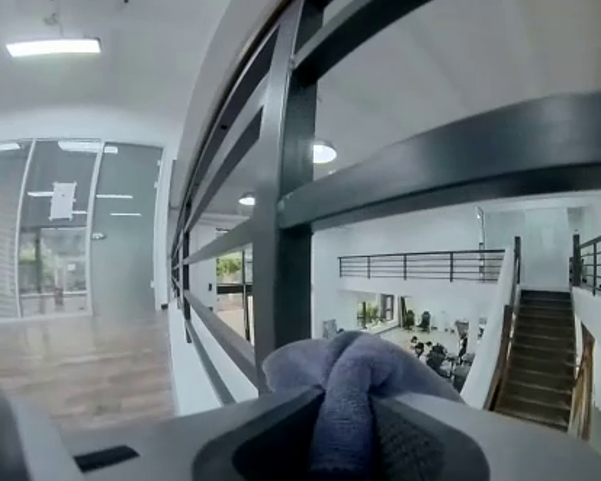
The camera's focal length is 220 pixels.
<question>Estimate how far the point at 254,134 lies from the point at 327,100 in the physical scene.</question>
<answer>4.52 m</answer>
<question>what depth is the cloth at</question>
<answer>0.09 m</answer>
